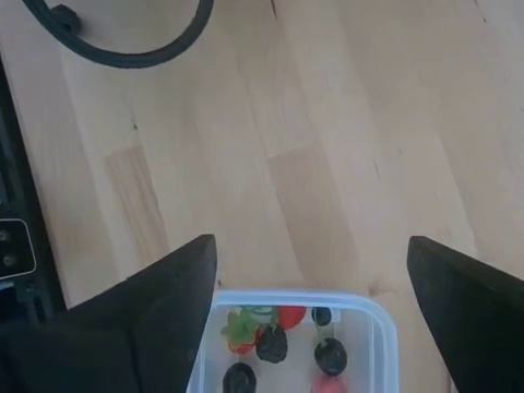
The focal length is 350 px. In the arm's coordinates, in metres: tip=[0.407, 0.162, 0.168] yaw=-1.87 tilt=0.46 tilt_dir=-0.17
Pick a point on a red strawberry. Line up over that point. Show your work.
Red strawberry: pixel (287, 312)
Spot straight below the gripper: (312, 240)
Offset right in the image ≈ -0.019 m
Offset up in the image ≈ -0.053 m
Image right, in the arm's axes = (cos(yaw), sin(yaw)) = (cos(-1.87), sin(-1.87)) = (-0.295, -0.956)
Image up, in the arm's axes = (-sin(yaw), cos(yaw)) = (0.956, -0.295)
Move = offset right × image right + offset up × image up = -0.019 × (-0.295, -0.956) + (-0.053) × (0.956, -0.295) = (-0.045, 0.034) m
New position = tip + move = (0.407, 0.162) + (-0.045, 0.034) = (0.362, 0.196) m
Distance to move = √((-0.045)² + 0.034²) = 0.056 m
Lined up already (within 0.02 m)? 0.056 ≥ 0.02, so no
